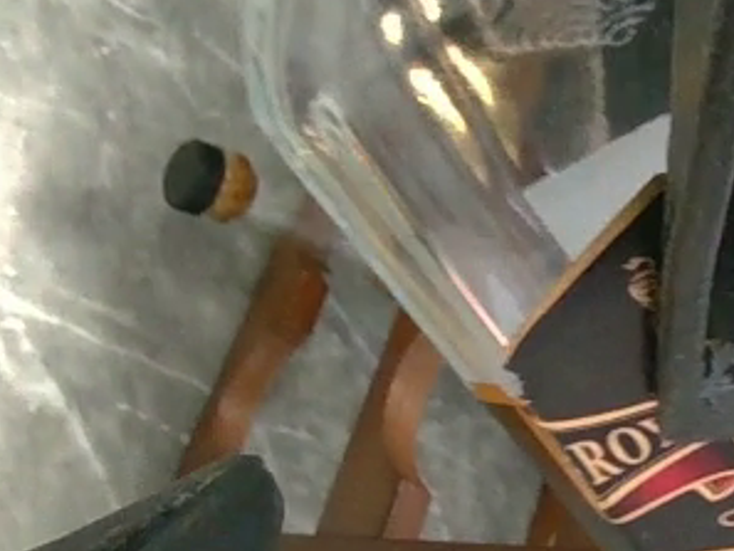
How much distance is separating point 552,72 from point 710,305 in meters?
0.032

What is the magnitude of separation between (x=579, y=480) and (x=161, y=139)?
384 millimetres

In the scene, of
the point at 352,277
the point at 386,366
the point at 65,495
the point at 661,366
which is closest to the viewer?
the point at 661,366

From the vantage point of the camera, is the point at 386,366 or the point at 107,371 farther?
the point at 107,371

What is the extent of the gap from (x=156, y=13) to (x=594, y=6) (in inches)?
16.09

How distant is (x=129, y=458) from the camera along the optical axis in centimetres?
46.5

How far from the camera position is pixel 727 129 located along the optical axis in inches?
3.26

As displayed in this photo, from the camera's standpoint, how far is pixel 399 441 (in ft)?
1.216

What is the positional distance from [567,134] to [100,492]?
373 mm

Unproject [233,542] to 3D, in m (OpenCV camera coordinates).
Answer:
(-0.016, 0.033, 0.139)

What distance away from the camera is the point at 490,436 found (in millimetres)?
588

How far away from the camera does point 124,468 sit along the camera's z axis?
1.520 ft

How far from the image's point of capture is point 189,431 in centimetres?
48.2

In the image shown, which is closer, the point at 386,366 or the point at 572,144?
the point at 572,144

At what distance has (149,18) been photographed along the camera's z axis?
49.9 cm

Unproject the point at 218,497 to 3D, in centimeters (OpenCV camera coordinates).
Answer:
(-1.7, 2.7, 13.6)

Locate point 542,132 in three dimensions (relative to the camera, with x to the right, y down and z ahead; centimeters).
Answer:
(1.9, -1.6, 11.9)

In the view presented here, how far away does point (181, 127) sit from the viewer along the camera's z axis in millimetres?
501

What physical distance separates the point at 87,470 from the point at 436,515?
0.181 metres

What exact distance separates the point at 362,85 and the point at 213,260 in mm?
387

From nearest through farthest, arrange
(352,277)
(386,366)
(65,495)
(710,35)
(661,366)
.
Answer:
1. (710,35)
2. (661,366)
3. (386,366)
4. (65,495)
5. (352,277)

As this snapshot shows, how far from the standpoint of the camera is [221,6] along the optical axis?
52.1 cm

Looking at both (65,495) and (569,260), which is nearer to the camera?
(569,260)
